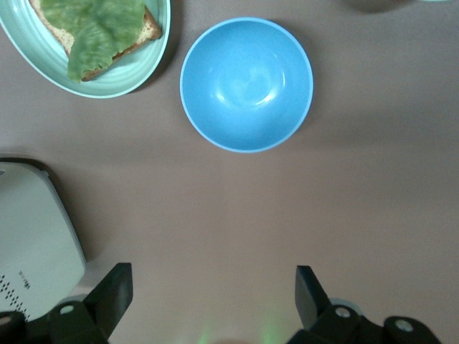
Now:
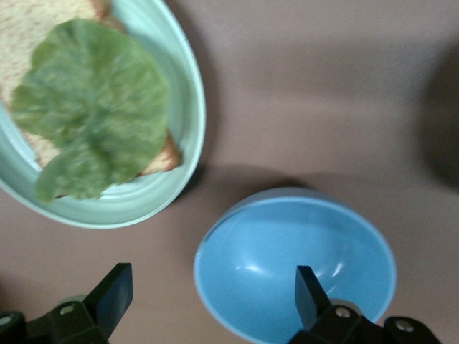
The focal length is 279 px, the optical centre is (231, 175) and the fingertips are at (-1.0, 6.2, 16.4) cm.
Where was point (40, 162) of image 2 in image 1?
[67, 53]
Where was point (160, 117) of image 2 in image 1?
out of view
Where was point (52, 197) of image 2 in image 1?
[80, 75]
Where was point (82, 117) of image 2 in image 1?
[88, 7]
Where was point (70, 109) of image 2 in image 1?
[80, 1]
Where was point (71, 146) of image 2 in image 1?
[85, 27]
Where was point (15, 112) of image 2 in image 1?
[44, 11]
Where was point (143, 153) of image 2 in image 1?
[133, 24]
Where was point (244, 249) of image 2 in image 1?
[213, 76]
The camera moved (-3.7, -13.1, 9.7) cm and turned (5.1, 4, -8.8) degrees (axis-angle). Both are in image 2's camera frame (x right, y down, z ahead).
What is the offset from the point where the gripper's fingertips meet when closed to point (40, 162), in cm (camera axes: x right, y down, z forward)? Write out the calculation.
Same point in image 1: (67, 53)
Lens distortion: small
Without the rotation = (67, 53) rotated by (-5.1, -4, 8.8) degrees = (66, 52)
Shift in y = 52 - 162 = -110 px
Pixels from centre = 52 - 175 = -123 px
Depth = (focal length * move down - pixels from centre * move ahead) / shift = (279 * (-13.1) - (-123) * 9.7) / (-110) = (-3654.9 - (-1193.1)) / (-110) = -2461.8 / (-110) = 22.4 cm
Right of the camera: about -15.6 cm
Down from the camera: about -1.0 cm
Offset = (right, down, depth) - fingertips = (-15.6, -1.0, 22.4) - (-1.0, 6.2, 16.4) = (-14.6, -7.2, 6.0) cm
Is that point where the fingertips would close? no
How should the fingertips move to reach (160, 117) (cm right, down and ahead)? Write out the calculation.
Same point in image 1: out of view, so can't triangulate
Estimated depth: about 17.8 cm
Right of the camera = (x - centre x) * depth / focal length = (160 - 231) * 17.8 / 279 = -4.5 cm
Down from the camera = (y - centre y) * depth / focal length = (117 - 175) * 17.8 / 279 = -3.7 cm
Offset = (right, down, depth) - fingertips = (-4.5, -3.7, 17.8) - (-1.0, 6.2, 16.4) = (-3.5, -9.9, 1.4) cm
Is that point where the fingertips would close? no
